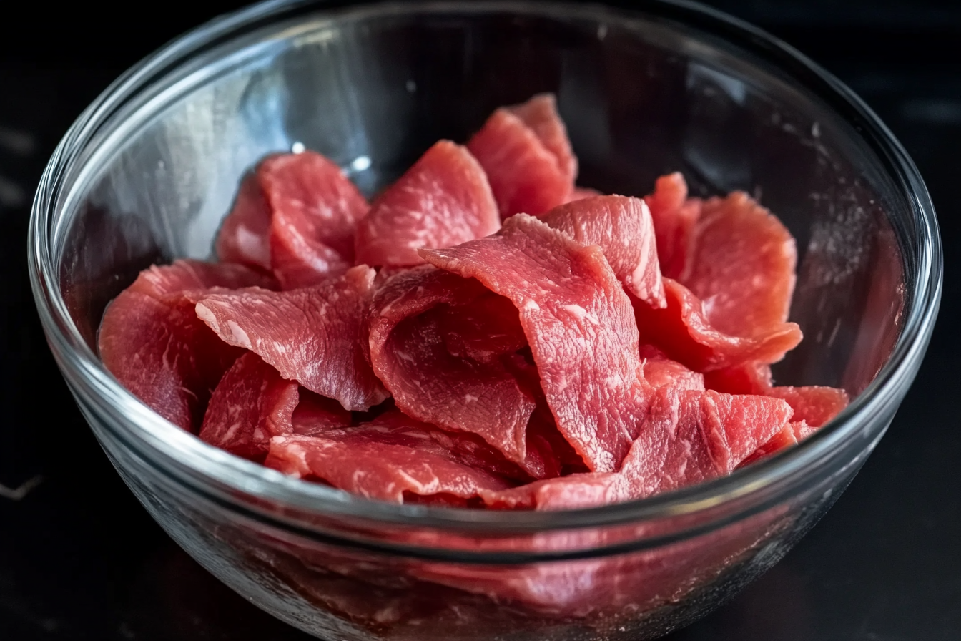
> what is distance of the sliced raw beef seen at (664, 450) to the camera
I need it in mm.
Approx. 306 mm.
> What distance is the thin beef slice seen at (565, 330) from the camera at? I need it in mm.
Approx. 309 mm.
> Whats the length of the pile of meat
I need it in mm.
Approx. 156 mm.
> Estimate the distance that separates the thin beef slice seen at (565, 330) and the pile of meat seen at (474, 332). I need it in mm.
Approx. 23 mm.
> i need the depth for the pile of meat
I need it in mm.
Approx. 321 mm.
